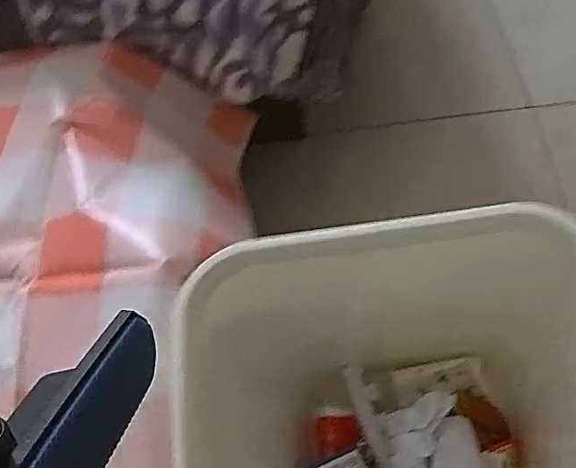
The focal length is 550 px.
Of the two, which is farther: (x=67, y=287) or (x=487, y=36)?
(x=487, y=36)

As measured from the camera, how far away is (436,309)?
13.66 inches

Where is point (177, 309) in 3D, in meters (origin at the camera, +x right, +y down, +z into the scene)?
(-0.059, 0.041, 0.287)

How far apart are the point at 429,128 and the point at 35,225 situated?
46.5 centimetres

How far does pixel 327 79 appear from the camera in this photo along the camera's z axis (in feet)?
1.588

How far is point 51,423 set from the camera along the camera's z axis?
80 mm

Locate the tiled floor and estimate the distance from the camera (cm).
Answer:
[520, 30], 68.2 cm

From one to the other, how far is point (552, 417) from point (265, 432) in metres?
0.209

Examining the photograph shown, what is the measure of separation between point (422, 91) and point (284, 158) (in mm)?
195

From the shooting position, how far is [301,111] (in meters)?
0.651

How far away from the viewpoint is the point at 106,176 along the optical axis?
0.358 meters

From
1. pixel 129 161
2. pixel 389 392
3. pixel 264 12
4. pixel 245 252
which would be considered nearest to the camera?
pixel 245 252

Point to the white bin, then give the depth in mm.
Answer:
[556, 234], 268 mm

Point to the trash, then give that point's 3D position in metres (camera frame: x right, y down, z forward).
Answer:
(422, 461), at (0.097, 0.178, 0.389)

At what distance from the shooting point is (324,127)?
26.09 inches

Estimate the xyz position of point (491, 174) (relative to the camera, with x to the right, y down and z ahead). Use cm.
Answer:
(22.9, -6.5, 58.7)

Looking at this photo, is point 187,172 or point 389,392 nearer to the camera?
point 187,172

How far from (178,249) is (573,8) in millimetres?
701

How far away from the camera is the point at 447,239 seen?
0.932ft

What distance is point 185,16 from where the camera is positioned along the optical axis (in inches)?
16.30
